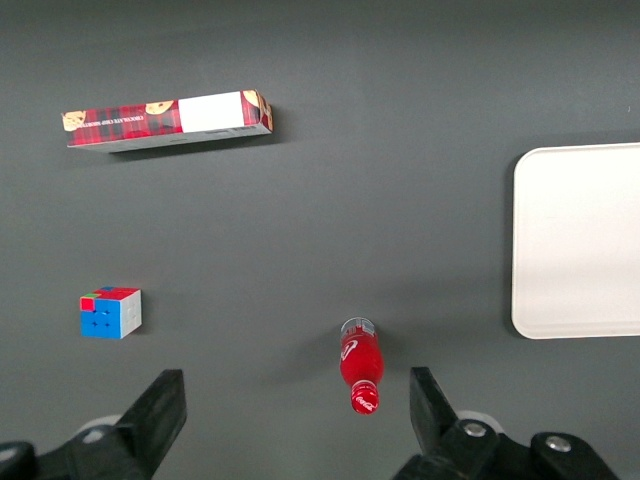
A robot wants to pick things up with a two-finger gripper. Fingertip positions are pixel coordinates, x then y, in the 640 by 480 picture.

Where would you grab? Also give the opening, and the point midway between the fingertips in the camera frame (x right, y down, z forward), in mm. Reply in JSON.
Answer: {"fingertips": [[338, 405], [386, 365]], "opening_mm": 70, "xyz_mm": [43, 155, 427]}

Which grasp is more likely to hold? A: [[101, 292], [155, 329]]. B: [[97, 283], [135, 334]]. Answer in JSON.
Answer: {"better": "B", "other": "finger_hits_object"}

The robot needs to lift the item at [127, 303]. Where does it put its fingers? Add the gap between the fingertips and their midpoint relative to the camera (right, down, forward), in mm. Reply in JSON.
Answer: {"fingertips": [[110, 280], [120, 341]], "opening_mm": 89, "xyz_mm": [-293, 93, 544]}

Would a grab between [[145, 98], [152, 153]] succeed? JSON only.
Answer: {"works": true}

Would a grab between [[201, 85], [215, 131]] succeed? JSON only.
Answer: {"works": false, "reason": "finger_hits_object"}

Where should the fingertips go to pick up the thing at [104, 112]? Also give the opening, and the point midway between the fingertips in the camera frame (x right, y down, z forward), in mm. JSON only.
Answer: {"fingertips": [[168, 99], [175, 148]], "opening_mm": 59, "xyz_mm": [-186, -150, 476]}

